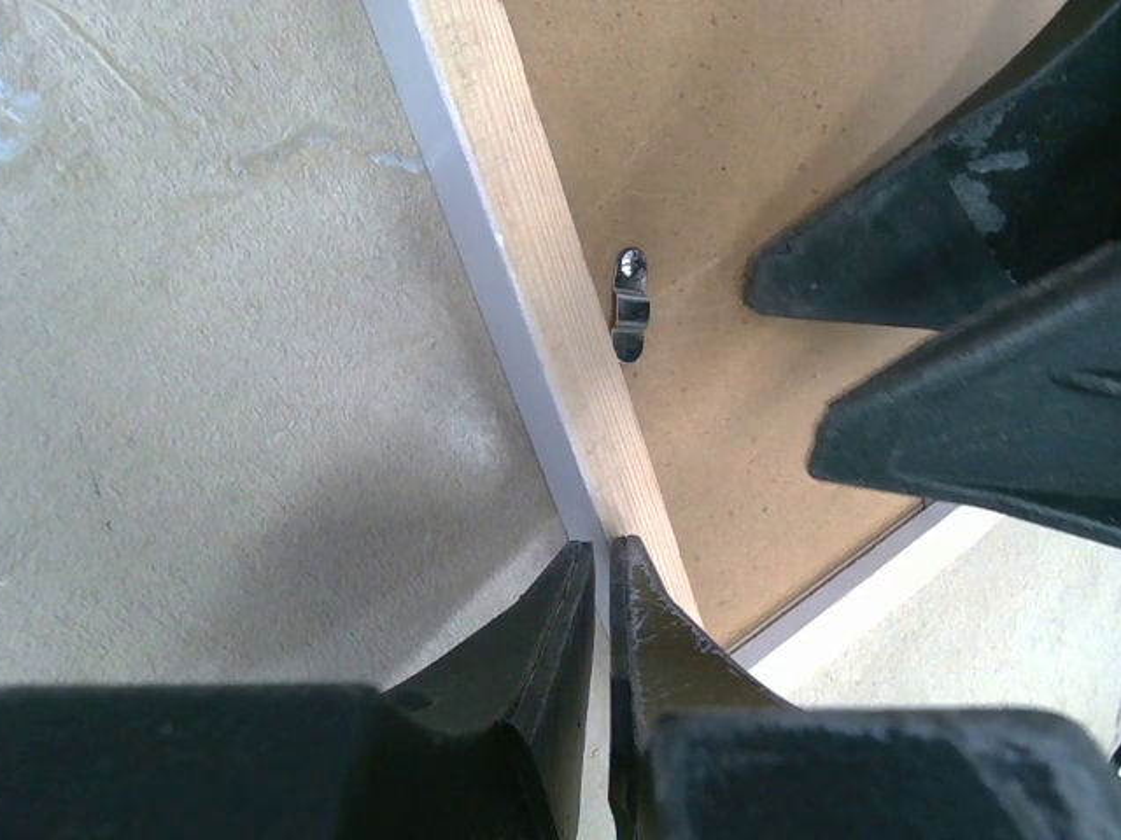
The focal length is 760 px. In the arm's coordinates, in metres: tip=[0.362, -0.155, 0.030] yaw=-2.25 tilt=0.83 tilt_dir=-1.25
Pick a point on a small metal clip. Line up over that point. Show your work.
Small metal clip: at (629, 284)
Spot straight below the gripper: (571, 534)
Error right in the image ≈ 0.009 m
Error up in the image ≈ 0.052 m
Image right, in the arm's axes = (cos(yaw), sin(yaw)) = (cos(-2.25), sin(-2.25)) = (-0.628, -0.778)
Image up, in the arm's axes = (-sin(yaw), cos(yaw)) = (0.778, -0.628)
Move = error right × image right + error up × image up = 0.009 × (-0.628, -0.778) + 0.052 × (0.778, -0.628) = (0.035, -0.040) m
Target = tip + move = (0.362, -0.155) + (0.035, -0.040) = (0.397, -0.195) m
Length of the move = √(0.035² + (-0.040)²) = 0.053 m
Lined up to begin with (within 0.02 m)? 0.053 ≥ 0.02, so no
